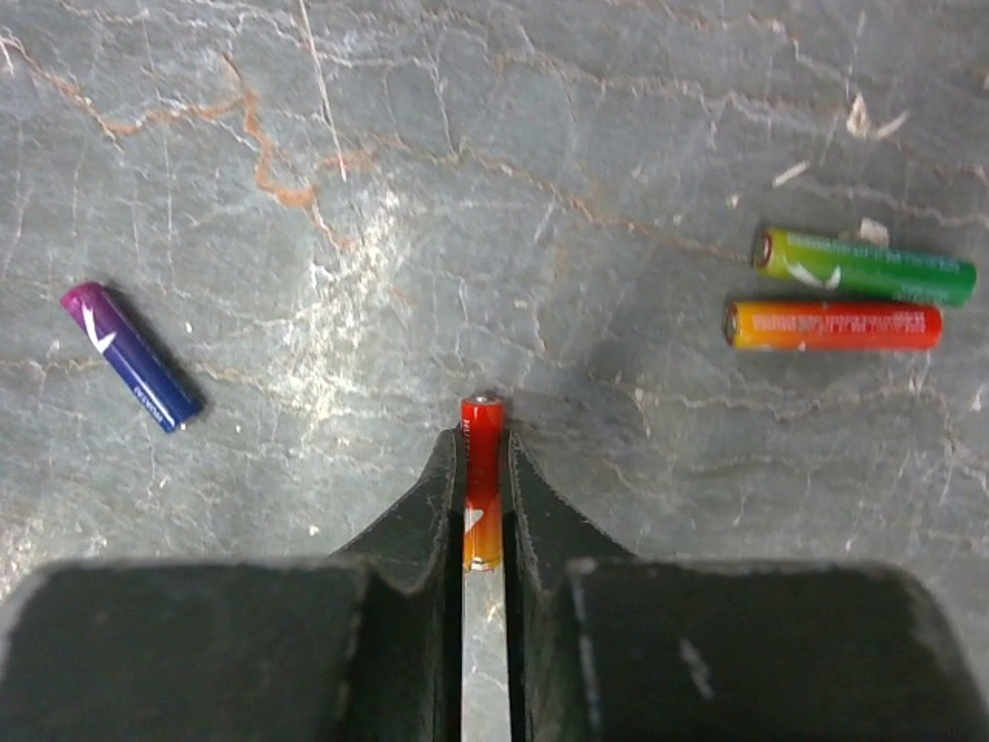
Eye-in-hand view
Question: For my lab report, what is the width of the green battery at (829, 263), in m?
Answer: 0.010m

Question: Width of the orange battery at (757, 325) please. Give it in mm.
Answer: 10mm

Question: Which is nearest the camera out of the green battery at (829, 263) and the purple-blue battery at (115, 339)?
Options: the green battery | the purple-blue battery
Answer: the green battery

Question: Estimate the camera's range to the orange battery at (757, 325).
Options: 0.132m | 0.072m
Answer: 0.132m

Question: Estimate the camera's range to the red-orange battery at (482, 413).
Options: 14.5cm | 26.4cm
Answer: 14.5cm

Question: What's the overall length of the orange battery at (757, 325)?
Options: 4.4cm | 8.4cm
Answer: 4.4cm

